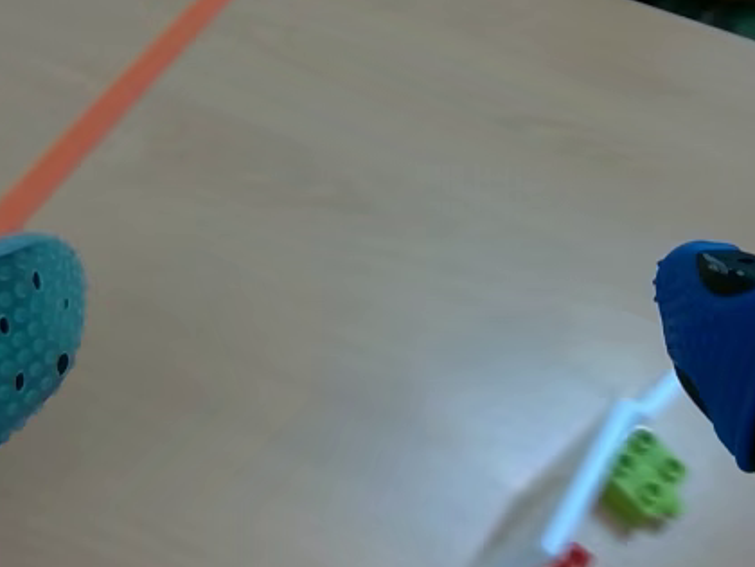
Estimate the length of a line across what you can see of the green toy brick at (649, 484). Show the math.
True span ≈ 3.7 cm
Opposite edges: (628, 522), (669, 450)
Span in pixels = √((669 − 628)² + (522 − 450)²) = 83 px
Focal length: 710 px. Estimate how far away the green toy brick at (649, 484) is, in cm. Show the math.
Depth = focal length × true span / span in pixels = 710 × 3.7 / 83 = 31.7 cm
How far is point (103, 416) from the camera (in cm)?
30.6
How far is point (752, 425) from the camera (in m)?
0.09
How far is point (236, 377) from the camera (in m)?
0.33
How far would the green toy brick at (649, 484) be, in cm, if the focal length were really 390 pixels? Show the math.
Depth = focal length × true span / span in pixels = 390 × 3.7 / 83 = 17.4 cm
